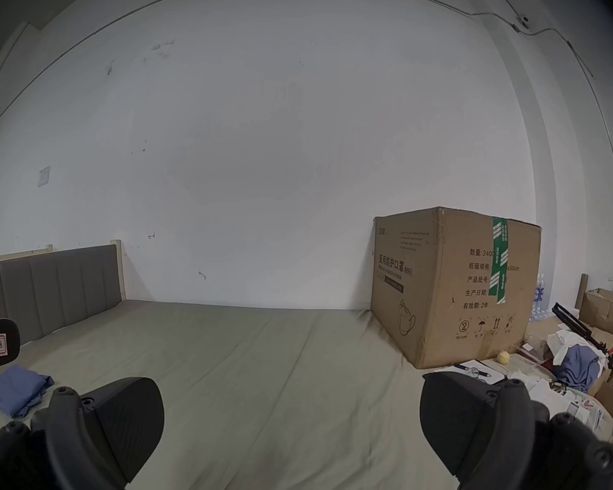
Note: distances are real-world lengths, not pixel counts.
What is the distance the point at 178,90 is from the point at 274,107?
0.646 m

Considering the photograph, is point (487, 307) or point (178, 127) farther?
point (178, 127)

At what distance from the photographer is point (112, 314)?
2.823 ft

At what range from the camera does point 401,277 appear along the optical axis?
2.701 feet

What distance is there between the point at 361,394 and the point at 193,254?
1.066 metres

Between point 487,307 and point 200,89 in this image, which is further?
point 200,89

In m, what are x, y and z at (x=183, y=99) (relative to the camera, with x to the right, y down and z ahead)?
(-0.718, -0.917, 1.104)

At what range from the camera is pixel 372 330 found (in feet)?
2.978

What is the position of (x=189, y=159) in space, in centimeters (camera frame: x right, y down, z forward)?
(-64.0, -49.3, 113.1)

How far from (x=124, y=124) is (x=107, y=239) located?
784mm

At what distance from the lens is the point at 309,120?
114.7 cm

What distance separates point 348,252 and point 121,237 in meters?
1.374

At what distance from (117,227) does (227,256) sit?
0.785m

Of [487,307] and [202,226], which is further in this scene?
[202,226]

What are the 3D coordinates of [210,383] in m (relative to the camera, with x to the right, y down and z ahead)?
(-0.249, 0.359, 0.491)

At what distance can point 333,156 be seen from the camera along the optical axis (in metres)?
1.165

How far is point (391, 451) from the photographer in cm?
29.9

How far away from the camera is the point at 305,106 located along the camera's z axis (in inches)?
44.95

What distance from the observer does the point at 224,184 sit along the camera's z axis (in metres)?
1.149

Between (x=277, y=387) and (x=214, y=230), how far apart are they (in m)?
0.893

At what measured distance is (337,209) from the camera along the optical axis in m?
1.181
